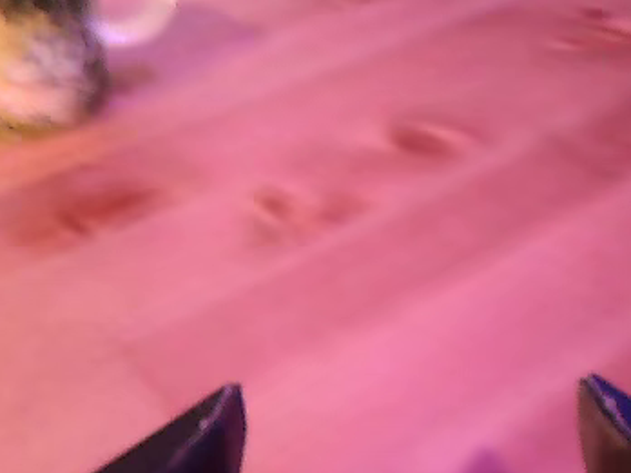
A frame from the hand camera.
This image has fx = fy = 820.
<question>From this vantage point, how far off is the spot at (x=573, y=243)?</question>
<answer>About 28.2 centimeters.</answer>
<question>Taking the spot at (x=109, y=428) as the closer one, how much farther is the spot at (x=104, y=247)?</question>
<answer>Roughly 5.7 centimeters.</answer>
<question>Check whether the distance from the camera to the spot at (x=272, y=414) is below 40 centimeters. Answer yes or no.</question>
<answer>Yes</answer>
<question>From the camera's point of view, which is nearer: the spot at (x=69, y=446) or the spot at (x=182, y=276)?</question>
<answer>Pretty sure it's the spot at (x=69, y=446).</answer>
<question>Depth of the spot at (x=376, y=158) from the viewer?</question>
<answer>It's about 32.4 centimeters away.</answer>
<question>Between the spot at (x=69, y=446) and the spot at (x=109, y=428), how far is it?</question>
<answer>I get 1.1 centimeters.</answer>
